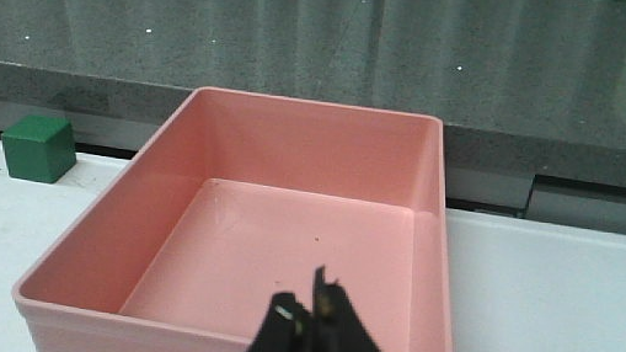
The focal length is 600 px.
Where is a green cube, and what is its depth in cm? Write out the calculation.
Location: (38, 144)
Endpoints: (38, 116), (38, 181)
Span in the image = 181 - 116 = 65 px
True span ~ 6.7 cm
Distance = focal length * true span / span in the image = 600 * 6.7 / 65 = 61.8 cm
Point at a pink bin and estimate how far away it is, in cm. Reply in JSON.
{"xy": [255, 190], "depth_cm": 61.3}
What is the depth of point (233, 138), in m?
0.603
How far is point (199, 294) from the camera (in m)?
0.475
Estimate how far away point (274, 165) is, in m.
0.609
